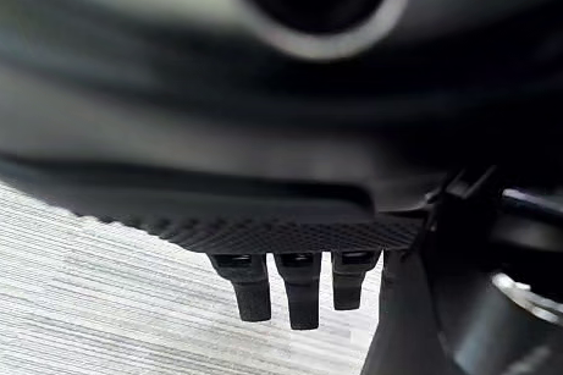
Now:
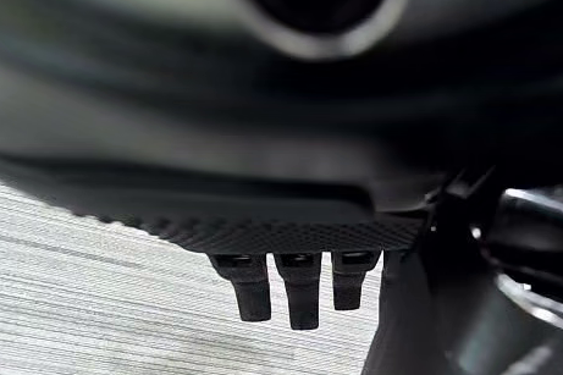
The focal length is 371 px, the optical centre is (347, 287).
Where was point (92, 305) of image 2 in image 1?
[166, 268]
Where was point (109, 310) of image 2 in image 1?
[182, 274]
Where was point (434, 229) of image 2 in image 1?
on the gripper
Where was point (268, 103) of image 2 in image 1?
on the gripper
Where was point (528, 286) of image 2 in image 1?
on the gripper
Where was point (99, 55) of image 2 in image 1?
on the gripper
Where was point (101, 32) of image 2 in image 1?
on the gripper
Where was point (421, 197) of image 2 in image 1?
on the gripper
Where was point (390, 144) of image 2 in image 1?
on the gripper
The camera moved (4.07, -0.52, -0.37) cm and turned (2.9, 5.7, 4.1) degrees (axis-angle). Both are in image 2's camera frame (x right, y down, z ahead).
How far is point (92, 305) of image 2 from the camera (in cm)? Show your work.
Match in image 1: (166, 268)
Lens distortion: small
With the camera's turn undone = (166, 268) rotated by (-2.9, -5.7, -4.1) degrees = (118, 301)
Disparity in x = 118 − 92 = 26 px
Pixels from centre = 118 − 347 = -229 px
Depth = (focal length × move right − pixels from centre × move ahead) ÷ disparity = (371 × 4.07 − (-229) × (-0.37)) ÷ 26 = (1509.97 − 84.73) ÷ 26 = 1425.24 ÷ 26 = 54.8 cm
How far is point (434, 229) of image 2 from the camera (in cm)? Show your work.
Match in image 1: it moves with the camera, so can't triangulate
Depth by eye ≈ 7.7 cm
